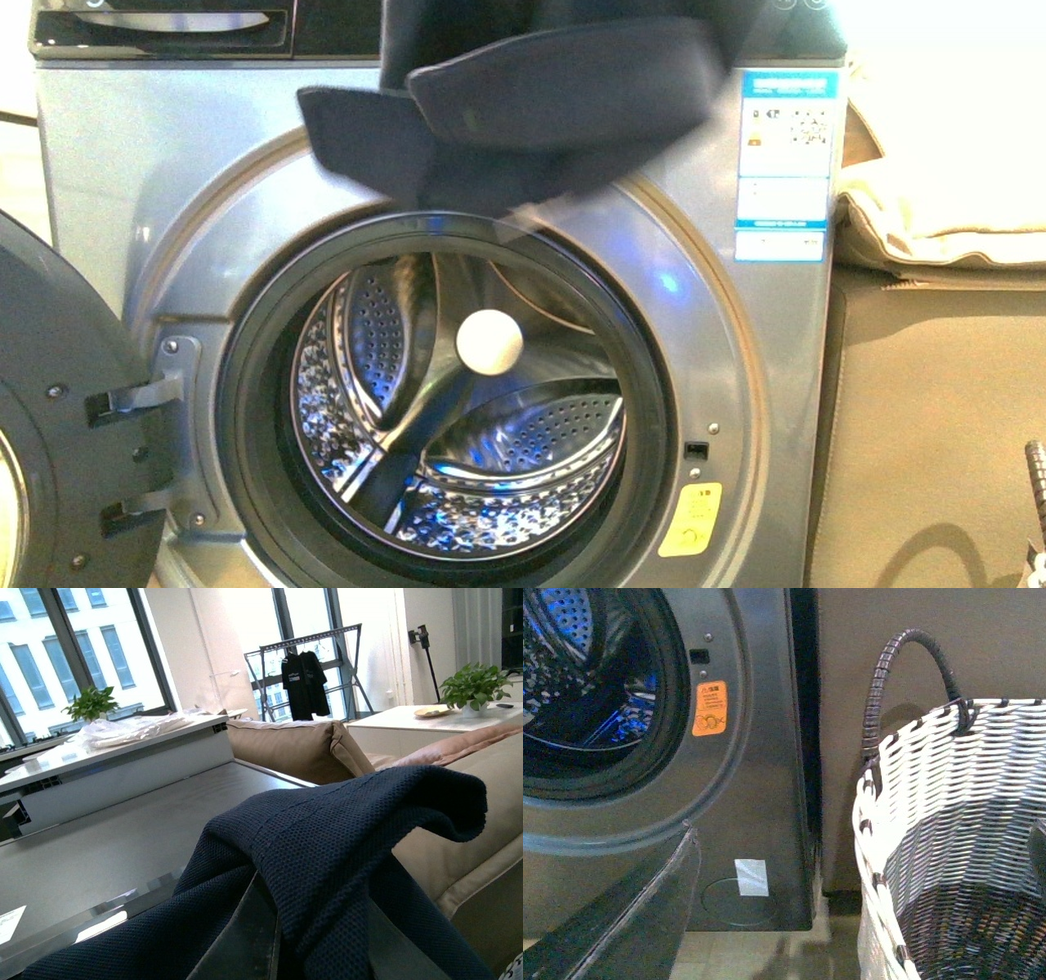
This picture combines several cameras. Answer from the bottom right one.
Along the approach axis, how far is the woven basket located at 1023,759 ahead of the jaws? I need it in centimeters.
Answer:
26.8 centimeters.
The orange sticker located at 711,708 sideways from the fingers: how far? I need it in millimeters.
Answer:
124 millimeters left.
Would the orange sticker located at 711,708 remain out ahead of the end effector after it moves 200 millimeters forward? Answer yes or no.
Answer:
Yes.
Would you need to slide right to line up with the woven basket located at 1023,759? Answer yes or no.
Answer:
Yes.
